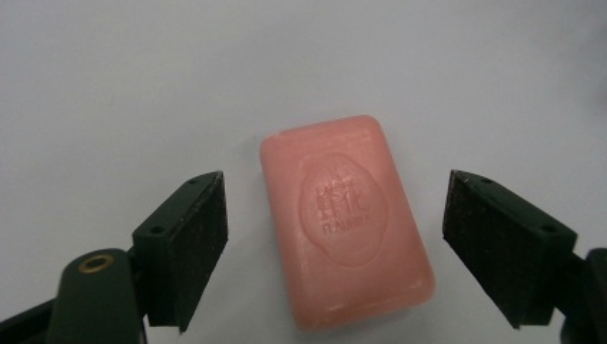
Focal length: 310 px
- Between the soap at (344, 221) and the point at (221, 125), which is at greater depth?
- The point at (221, 125).
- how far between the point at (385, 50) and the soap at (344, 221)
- Approx. 11.0 cm.
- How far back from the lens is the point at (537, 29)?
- Approx. 18.0 cm.
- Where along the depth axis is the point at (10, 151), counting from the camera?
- Approx. 15.5 cm.
